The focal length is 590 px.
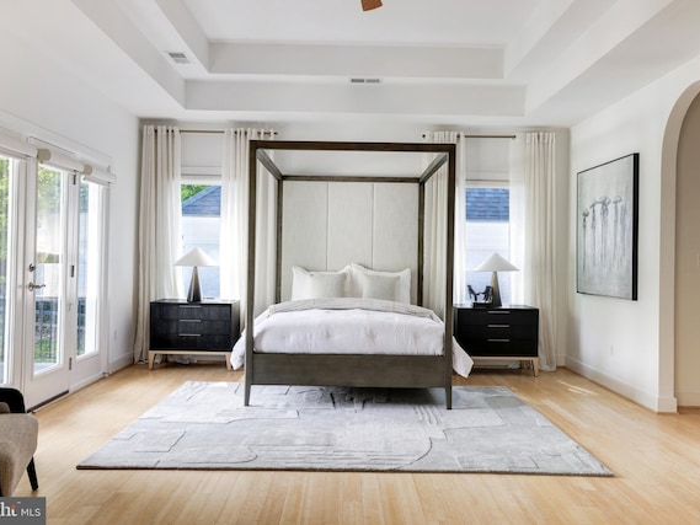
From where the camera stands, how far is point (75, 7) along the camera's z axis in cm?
341

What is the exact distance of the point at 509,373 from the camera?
5899 millimetres

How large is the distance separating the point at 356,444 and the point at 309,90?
3.53 metres

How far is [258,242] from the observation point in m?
6.23

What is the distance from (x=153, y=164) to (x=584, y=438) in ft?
15.8

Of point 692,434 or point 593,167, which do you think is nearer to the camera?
point 692,434

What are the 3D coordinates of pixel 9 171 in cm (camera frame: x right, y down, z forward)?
(-224, -60, 389)

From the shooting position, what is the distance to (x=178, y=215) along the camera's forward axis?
6193 millimetres

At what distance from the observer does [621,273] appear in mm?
4940

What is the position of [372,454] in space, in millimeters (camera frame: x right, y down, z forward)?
(124, 1077, 3304)

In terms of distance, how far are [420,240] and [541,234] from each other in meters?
1.28

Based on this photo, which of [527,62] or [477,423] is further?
[527,62]

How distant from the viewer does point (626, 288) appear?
486cm

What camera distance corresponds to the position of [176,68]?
206 inches

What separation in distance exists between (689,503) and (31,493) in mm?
3040

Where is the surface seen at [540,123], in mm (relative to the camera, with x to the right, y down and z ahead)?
(1938, -1413, 5970)

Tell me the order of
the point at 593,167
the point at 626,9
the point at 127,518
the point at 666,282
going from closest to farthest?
the point at 127,518
the point at 626,9
the point at 666,282
the point at 593,167

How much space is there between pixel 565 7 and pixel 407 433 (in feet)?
9.78

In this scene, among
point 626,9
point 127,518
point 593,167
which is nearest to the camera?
point 127,518

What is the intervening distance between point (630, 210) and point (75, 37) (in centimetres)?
434

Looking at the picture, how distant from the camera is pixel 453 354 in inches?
178

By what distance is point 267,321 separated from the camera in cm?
440

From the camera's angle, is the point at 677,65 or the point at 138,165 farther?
the point at 138,165
